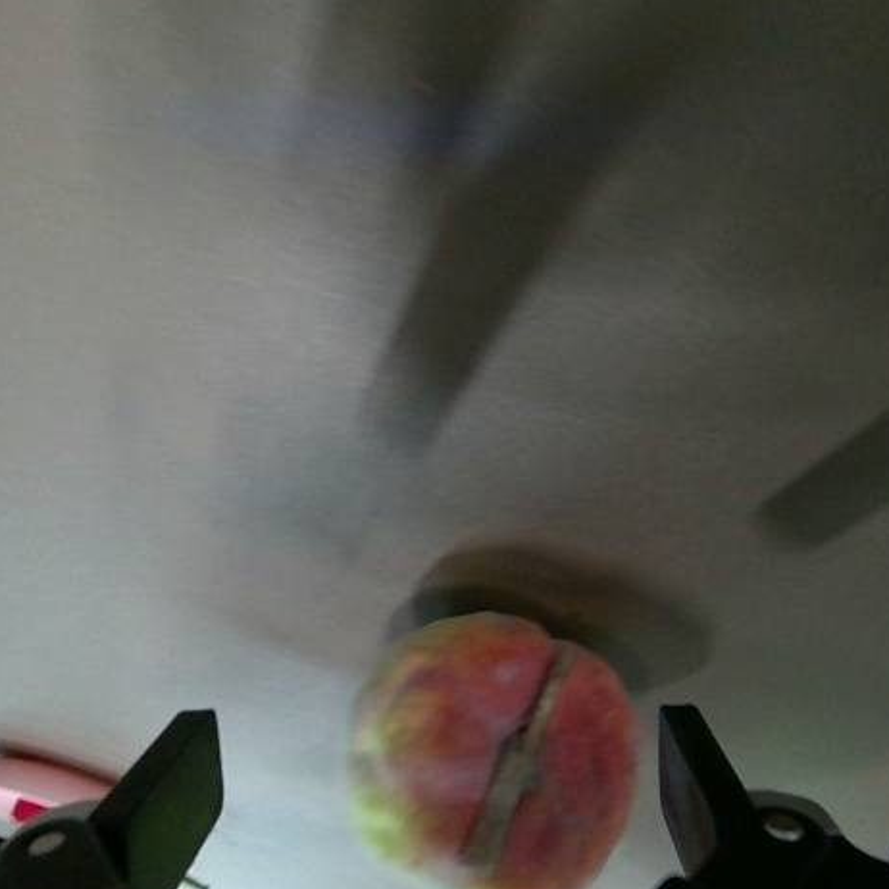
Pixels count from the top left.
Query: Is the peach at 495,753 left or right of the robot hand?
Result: Right.
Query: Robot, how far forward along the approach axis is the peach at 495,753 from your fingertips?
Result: 9 millimetres.
